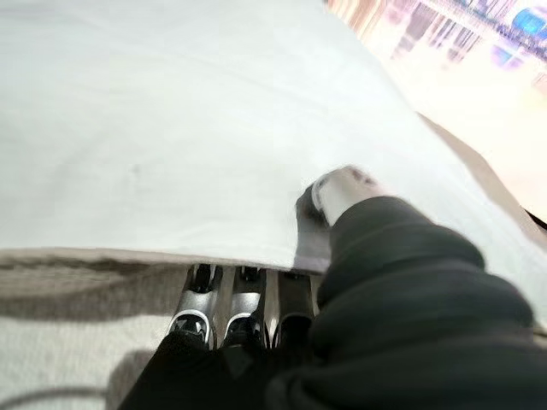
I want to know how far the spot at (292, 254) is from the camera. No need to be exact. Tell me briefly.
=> It's roughly 11 cm from the lens.
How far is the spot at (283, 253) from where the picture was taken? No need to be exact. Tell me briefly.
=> The depth is 11 cm.
